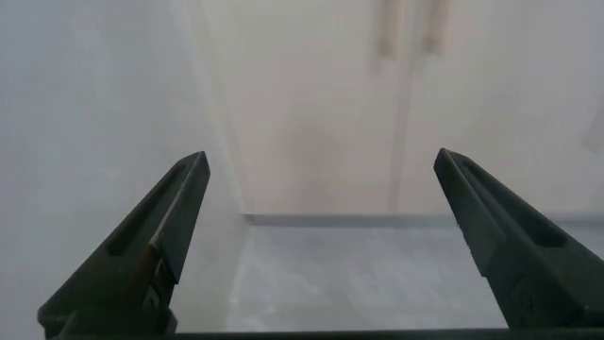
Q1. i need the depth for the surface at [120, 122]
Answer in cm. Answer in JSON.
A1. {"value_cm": 42.7}

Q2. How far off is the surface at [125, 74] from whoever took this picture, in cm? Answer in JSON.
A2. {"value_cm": 43.8}

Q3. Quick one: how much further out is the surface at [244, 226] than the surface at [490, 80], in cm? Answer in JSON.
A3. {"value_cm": 31.5}

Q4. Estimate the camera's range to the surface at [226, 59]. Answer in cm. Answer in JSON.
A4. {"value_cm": 61.3}

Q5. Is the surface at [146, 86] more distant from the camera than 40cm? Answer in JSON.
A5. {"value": true}

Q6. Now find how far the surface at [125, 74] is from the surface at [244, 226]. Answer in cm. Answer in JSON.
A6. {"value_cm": 57.7}

